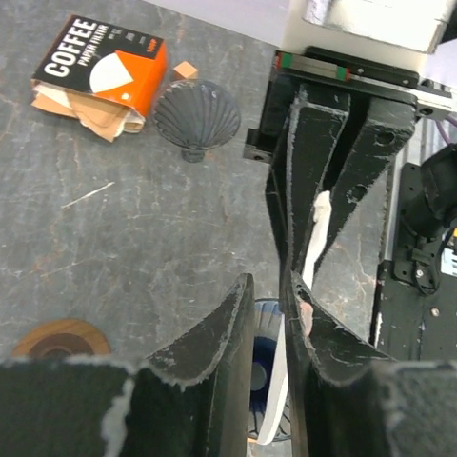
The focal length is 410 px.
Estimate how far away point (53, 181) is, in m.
0.51
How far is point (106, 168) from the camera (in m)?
0.54
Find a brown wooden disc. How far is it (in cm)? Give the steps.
Position in the image: (66, 337)
Edges: (23, 337), (104, 337)
Span in the image = 104 - 23 = 81 px
Physical span: about 8.0 cm
Depth = focal length * physical span / span in the image = 410 * 8.0 / 81 = 40.5 cm
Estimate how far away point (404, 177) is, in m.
0.63
